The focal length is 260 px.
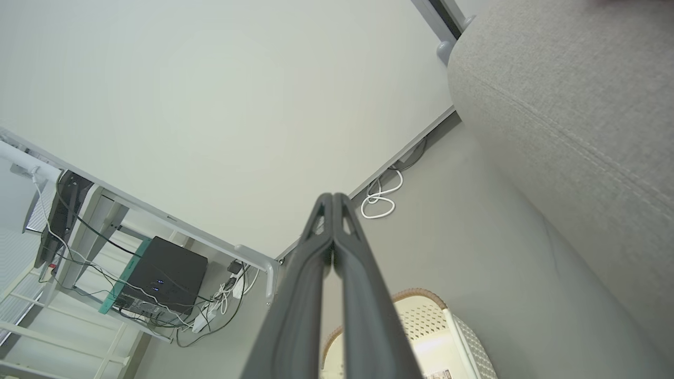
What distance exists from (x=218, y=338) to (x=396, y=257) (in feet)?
3.552

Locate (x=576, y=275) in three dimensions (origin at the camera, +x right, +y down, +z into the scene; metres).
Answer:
(0.388, 0.141, 0.393)

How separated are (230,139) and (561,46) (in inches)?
28.45

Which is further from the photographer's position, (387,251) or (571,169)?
(387,251)

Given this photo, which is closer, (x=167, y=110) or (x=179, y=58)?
(x=179, y=58)

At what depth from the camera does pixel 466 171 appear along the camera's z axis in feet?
2.198

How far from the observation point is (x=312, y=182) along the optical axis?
85.0cm

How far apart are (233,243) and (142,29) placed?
2.360 feet

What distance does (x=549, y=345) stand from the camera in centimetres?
37.2

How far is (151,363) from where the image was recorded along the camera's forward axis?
1.880m

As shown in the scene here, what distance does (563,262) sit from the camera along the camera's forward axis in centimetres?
41.4

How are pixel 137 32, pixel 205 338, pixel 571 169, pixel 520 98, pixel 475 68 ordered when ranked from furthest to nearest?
pixel 205 338 → pixel 137 32 → pixel 475 68 → pixel 520 98 → pixel 571 169

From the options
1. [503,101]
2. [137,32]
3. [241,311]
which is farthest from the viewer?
[241,311]

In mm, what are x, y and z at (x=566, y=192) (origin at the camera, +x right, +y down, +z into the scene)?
(192, 4, 205)

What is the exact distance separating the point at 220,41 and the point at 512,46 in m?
0.590

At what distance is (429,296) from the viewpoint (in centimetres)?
39.5

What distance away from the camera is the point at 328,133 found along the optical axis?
75.1 cm

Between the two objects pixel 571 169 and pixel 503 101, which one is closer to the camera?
pixel 571 169

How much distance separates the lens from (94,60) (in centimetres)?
58.0

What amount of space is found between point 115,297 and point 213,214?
1157 millimetres

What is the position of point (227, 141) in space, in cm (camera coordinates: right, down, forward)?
(-31.0, -13.2, 73.8)

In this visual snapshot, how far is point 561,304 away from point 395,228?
0.415 metres

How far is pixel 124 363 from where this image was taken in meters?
2.156
